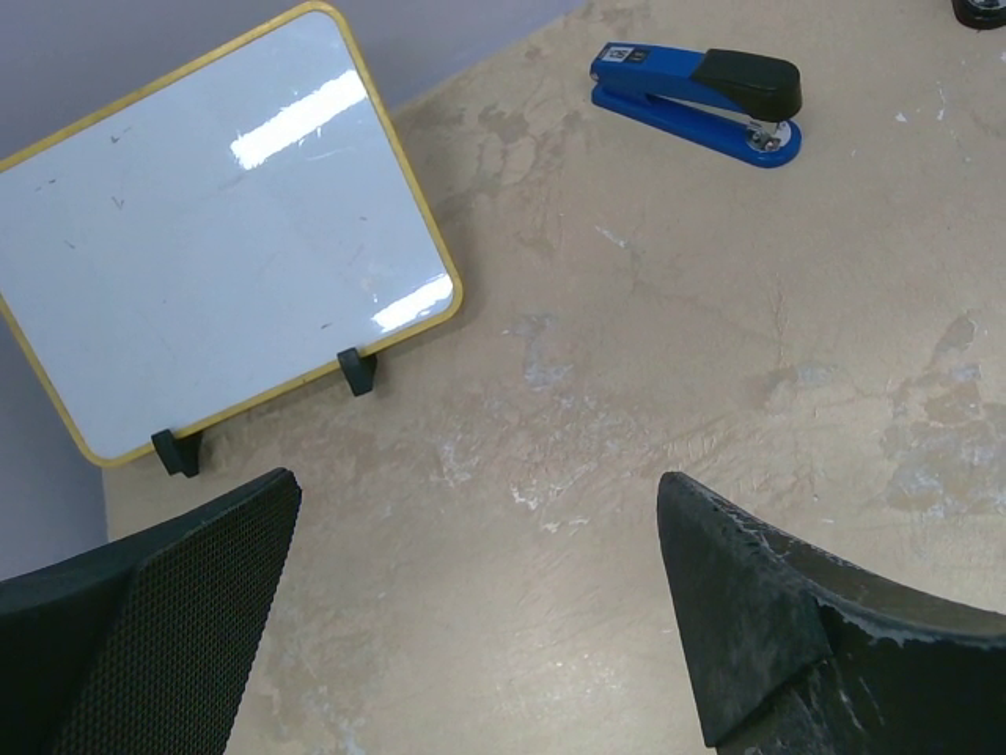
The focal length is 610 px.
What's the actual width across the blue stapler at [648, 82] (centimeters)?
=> 5.5 cm
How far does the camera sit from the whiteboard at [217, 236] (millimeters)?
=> 401 mm
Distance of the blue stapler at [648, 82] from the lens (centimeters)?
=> 40.9 cm
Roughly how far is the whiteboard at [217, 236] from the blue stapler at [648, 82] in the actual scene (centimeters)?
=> 30.5 cm
